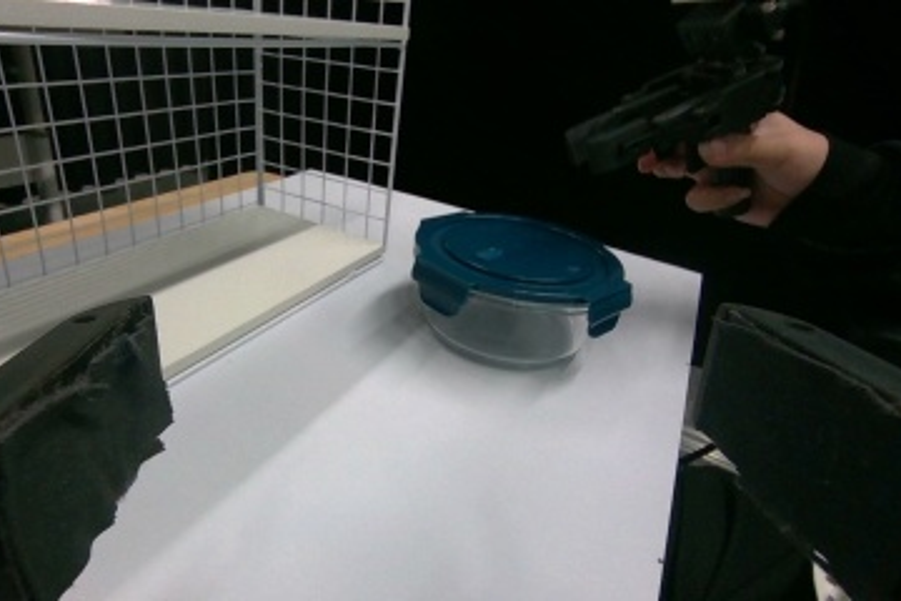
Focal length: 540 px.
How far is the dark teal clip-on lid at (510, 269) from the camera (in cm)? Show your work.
True size: about 14.0 cm
Opposite edges: (415, 255), (628, 287)
Size in pixels = sqrt((628 - 415)^2 + (287 - 255)^2) = 215 px
Depth = focal length * true size / size in pixels = 540 * 14.0 / 215 = 35.2 cm
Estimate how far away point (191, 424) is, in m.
0.295
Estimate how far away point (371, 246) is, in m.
0.502
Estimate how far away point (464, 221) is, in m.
0.413
